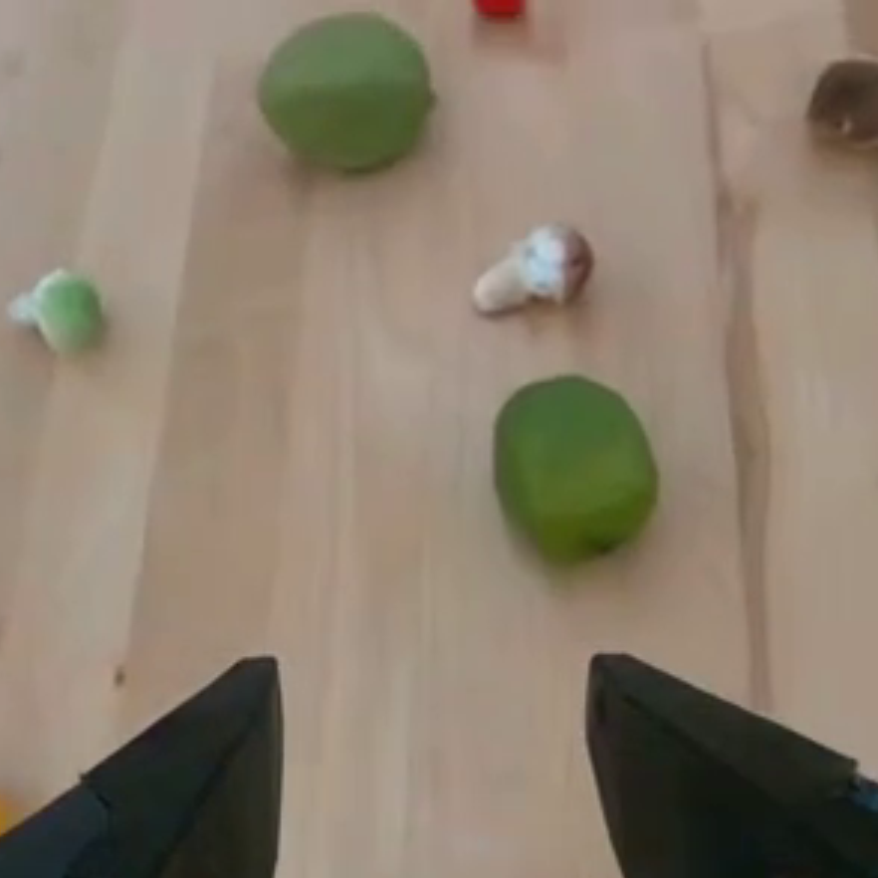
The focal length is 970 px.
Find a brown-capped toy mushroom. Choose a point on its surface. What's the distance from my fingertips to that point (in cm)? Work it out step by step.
Where the fingertips would meet: pixel (431, 716), depth ~ 11.0 cm
Brown-capped toy mushroom: pixel (855, 109), depth ~ 30.3 cm
Forward = object depth - fingertip depth = 30.3 - 11.0 = 19.3 cm
Right of the fingertips ~ 15.2 cm
Down from the fingertips ~ -15.8 cm
Straight-line distance = sqrt(forward**2 + right**2 + down**2) = sqrt(19.3**2 + 15.2**2 + (-15.8)**2) = 29.2 cm
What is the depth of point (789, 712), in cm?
26.0
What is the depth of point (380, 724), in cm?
28.6
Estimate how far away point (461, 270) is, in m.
0.336
